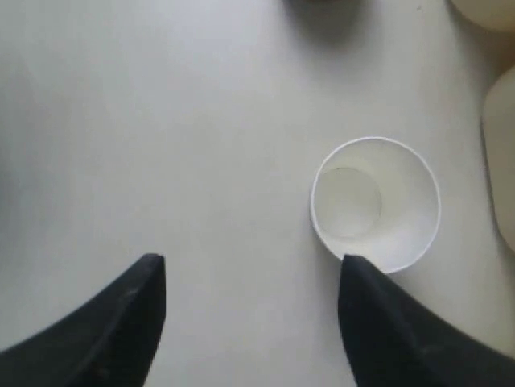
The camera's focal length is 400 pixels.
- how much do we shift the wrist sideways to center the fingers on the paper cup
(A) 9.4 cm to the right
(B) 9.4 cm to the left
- (A)
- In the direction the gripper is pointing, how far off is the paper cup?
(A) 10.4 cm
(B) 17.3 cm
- (B)
